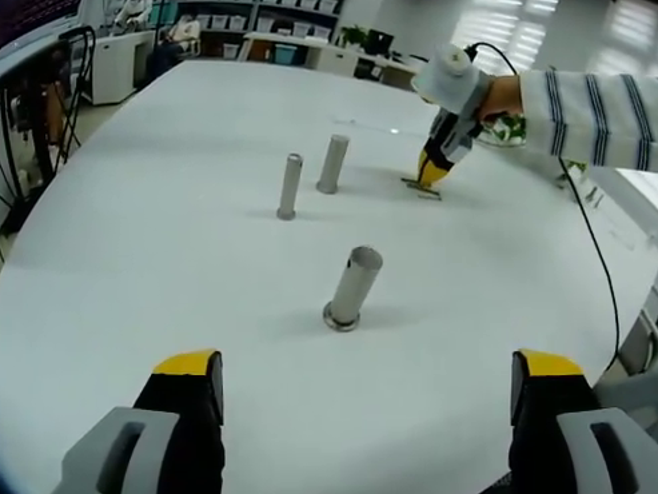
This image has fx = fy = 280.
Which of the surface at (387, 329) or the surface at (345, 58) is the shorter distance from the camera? the surface at (387, 329)
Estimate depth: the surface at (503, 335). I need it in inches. 8.6 inches
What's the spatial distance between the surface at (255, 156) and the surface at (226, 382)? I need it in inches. 11.0 inches
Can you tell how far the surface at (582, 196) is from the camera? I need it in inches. 28.7 inches
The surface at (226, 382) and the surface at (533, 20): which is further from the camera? the surface at (533, 20)
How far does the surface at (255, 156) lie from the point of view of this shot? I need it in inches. 13.7 inches
